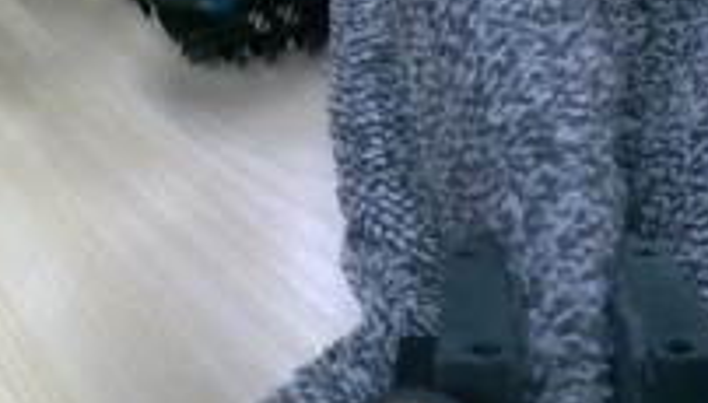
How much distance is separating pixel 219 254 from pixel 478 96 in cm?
9.4

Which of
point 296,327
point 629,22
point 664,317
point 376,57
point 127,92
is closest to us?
point 664,317

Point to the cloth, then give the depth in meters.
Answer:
(569, 26), 0.087 meters

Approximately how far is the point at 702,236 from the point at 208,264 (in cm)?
10.7

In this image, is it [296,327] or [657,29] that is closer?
[657,29]

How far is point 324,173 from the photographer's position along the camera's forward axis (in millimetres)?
174

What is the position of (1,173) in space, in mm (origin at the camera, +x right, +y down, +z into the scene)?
(-85, -6, 205)

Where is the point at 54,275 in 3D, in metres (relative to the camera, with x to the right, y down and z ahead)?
(-0.064, 0.017, 0.180)

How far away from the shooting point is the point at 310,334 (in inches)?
5.91

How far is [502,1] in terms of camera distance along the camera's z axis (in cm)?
9.0

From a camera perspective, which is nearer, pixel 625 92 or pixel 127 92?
pixel 625 92

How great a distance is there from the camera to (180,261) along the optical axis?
0.171m

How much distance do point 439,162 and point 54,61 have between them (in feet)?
0.533

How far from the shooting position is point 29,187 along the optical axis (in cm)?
20.0

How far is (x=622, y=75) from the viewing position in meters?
0.100

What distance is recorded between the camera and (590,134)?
0.082 m

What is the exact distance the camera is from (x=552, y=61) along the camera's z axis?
0.086 m

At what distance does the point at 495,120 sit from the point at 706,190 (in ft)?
0.107
